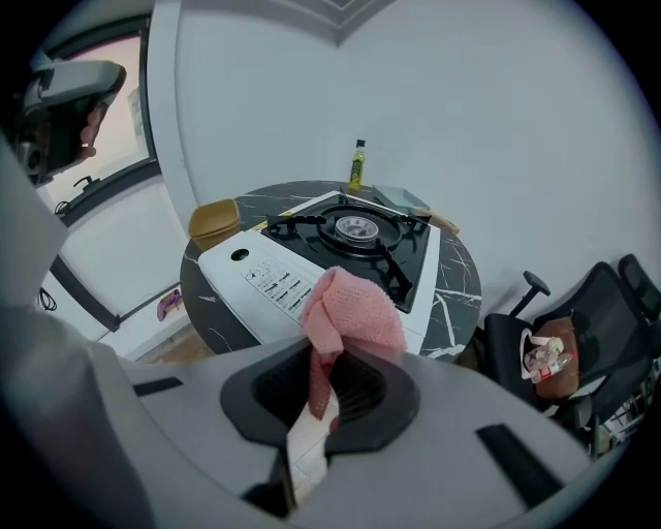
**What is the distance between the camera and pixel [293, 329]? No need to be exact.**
0.12 m.

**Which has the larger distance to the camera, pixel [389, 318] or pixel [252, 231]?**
Pixel [252, 231] is farther.

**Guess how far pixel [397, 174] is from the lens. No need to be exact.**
Maybe 0.80 m.

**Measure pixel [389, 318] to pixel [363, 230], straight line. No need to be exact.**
My estimate is 0.18 m.

